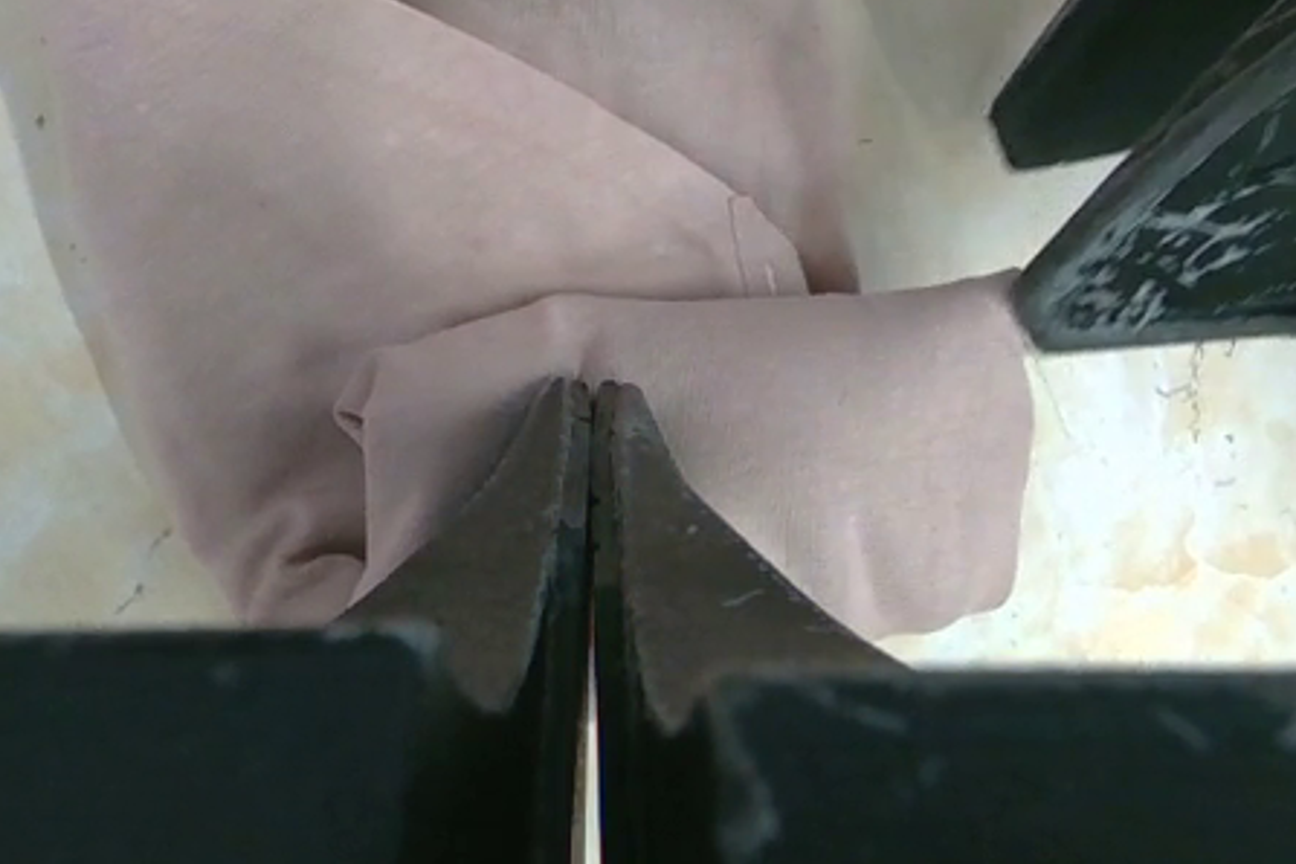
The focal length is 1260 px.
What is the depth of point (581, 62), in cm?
16.1
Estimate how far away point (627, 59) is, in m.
0.163
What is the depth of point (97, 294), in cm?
14.5
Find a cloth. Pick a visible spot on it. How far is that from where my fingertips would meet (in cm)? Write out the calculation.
Where the fingertips would meet: pixel (591, 418), depth ≈ 14.9 cm
Cloth: pixel (447, 117), depth ≈ 15.2 cm
Forward = object depth - fingertip depth = 15.2 - 14.9 = 0.3 cm
Right of the fingertips ≈ -1.7 cm
Down from the fingertips ≈ -3.6 cm
Distance = sqrt(forward^2 + right^2 + down^2) = sqrt(0.3^2 + (-1.7)^2 + (-3.6)^2) = 4.0 cm
